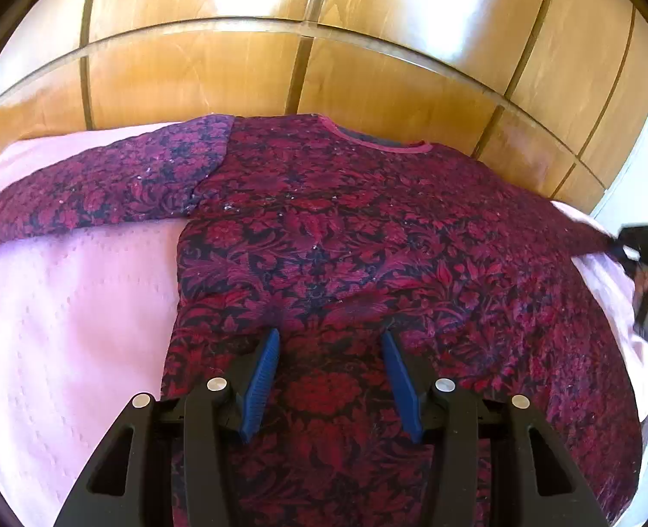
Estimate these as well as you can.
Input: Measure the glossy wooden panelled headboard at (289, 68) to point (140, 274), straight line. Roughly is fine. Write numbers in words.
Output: three hundred sixty-one millimetres
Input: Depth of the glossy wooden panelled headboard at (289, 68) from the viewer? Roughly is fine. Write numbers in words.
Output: three hundred twenty-two millimetres
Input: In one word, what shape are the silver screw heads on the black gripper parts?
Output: Round
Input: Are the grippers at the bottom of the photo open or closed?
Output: They look open
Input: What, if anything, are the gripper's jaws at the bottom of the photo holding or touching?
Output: A dark red patterned garment, perhaps touching
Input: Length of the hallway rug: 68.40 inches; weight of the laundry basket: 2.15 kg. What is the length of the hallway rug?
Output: The hallway rug is 68.40 inches long.
